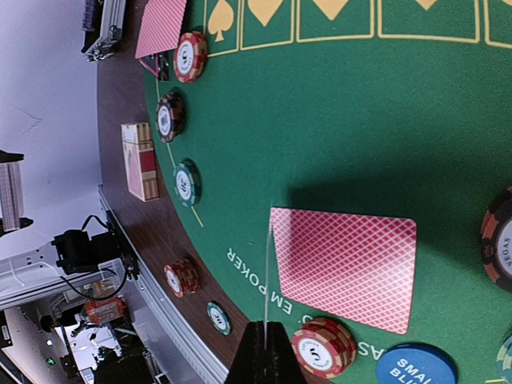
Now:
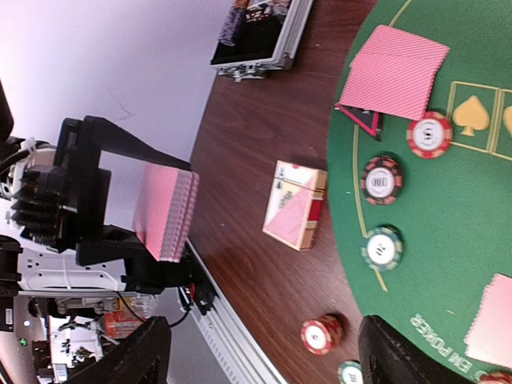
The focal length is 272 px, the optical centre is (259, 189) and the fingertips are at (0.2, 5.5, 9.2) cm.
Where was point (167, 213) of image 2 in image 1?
out of view
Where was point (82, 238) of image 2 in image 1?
out of view
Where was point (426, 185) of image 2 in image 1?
[199, 108]
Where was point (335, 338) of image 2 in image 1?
[187, 280]
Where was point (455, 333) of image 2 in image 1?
[262, 267]
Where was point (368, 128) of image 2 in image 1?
[154, 72]
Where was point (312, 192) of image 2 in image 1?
[137, 146]
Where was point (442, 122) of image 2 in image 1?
[191, 39]
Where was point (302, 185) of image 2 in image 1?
[132, 141]
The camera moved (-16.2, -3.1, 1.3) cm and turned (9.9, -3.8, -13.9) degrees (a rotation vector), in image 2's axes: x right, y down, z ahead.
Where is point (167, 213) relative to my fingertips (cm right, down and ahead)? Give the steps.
Same point in image 1: out of view, so can't triangulate
Depth by eye ≈ 16.7 cm
Right of the camera ≈ -5.9 cm
Down from the camera ≈ 1.5 cm
Offset = (right, down, depth) - fingertips = (-5.9, 1.5, 16.7) - (0.2, 5.5, 9.2) = (-6.1, -4.0, 7.5) cm
Would the fingertips close on that exact spot? no
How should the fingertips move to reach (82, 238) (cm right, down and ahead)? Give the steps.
Same point in image 1: out of view, so can't triangulate
Depth by eye ≈ 17.6 cm
Right of the camera ≈ -13.6 cm
Down from the camera ≈ 3.7 cm
Offset = (right, down, depth) - fingertips = (-13.6, 3.7, 17.6) - (0.2, 5.5, 9.2) = (-13.8, -1.8, 8.4) cm
Would the fingertips close on that exact spot? no
